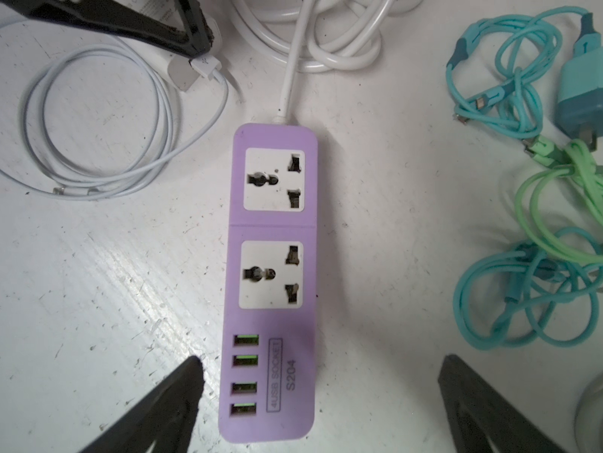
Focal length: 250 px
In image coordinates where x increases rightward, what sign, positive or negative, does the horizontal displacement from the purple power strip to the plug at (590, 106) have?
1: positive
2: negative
1: positive
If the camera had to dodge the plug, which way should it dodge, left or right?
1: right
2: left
2: left
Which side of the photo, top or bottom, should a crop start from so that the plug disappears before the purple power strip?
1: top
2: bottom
1: top
